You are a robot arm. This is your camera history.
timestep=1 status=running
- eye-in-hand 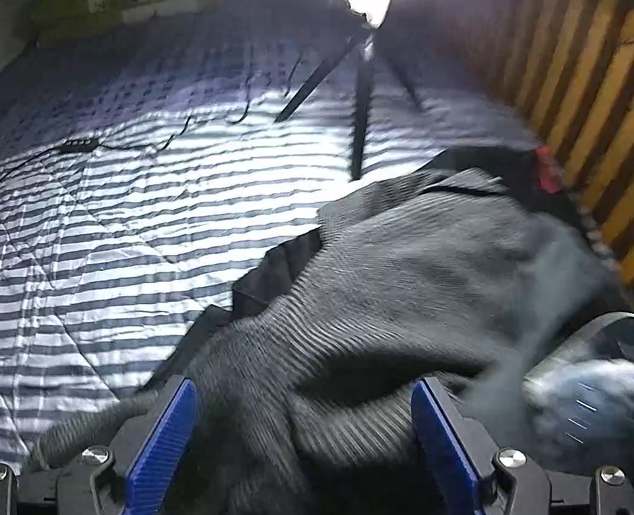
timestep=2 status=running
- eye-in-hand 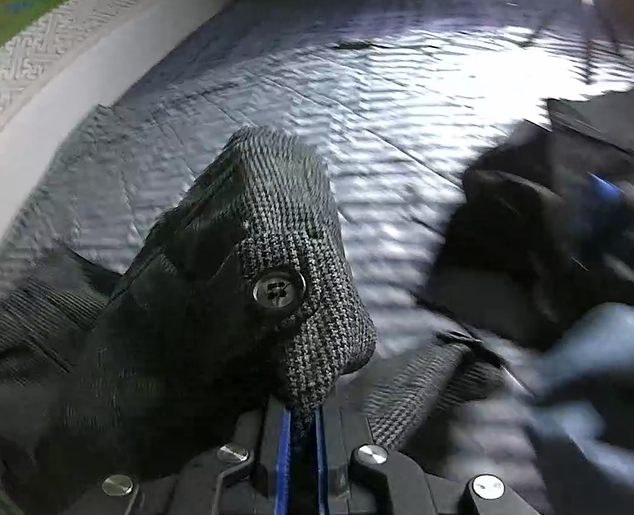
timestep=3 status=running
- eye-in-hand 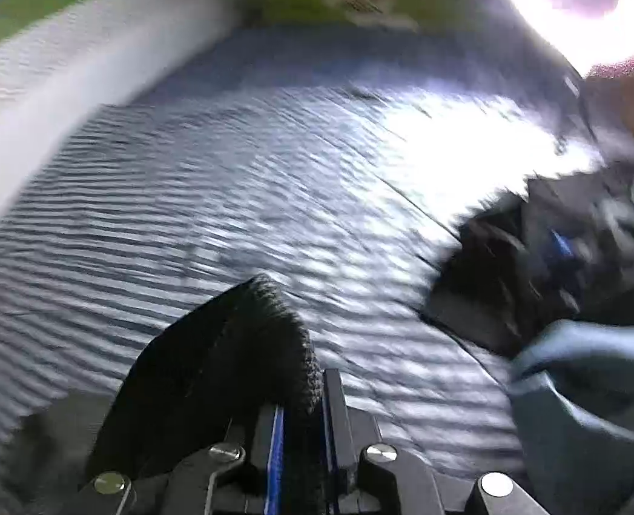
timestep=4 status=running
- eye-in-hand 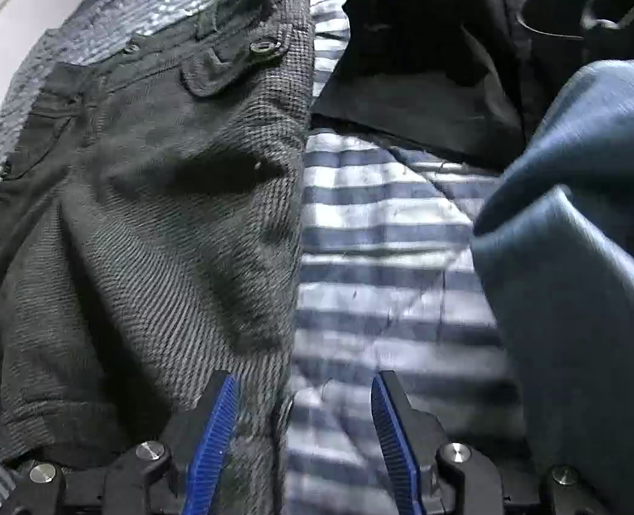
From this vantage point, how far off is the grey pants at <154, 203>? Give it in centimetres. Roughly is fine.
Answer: That's 19 cm.
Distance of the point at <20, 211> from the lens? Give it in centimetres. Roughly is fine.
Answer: Somewhere near 29 cm.
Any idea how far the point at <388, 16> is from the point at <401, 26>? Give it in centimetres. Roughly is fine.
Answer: Straight line: 1 cm.
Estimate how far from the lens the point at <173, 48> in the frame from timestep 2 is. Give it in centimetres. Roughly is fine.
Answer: The camera is 108 cm from the point at <173, 48> in the frame from timestep 2.
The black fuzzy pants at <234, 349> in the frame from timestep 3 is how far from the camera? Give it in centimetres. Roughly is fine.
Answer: The black fuzzy pants at <234, 349> in the frame from timestep 3 sits about 11 cm away.
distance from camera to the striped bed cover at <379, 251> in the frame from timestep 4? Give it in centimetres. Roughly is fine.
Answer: Its depth is about 16 cm.
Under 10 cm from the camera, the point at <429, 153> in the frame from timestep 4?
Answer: No.
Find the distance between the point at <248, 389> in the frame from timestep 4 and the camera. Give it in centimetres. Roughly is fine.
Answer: I'd say 13 cm.
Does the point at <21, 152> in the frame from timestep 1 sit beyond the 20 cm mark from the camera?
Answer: Yes.
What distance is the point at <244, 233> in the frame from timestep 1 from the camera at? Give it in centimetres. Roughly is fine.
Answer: It's about 33 cm away.
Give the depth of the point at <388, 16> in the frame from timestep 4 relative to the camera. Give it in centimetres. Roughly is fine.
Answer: It's about 18 cm away.
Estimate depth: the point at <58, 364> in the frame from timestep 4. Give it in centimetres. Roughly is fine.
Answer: 17 cm.
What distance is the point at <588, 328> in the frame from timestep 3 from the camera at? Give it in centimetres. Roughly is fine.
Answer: The depth is 22 cm.
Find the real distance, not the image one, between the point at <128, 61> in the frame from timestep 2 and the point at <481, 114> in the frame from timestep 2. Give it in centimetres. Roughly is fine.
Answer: I'd say 101 cm.
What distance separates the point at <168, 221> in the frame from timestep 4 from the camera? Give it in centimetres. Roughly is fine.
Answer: 18 cm.
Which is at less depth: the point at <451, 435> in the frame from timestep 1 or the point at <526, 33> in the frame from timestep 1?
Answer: The point at <451, 435> in the frame from timestep 1.
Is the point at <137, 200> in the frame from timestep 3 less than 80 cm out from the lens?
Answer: Yes.
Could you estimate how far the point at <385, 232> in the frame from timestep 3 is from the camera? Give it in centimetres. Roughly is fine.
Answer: That's 44 cm.
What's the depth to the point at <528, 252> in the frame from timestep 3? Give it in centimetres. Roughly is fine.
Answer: Roughly 35 cm.
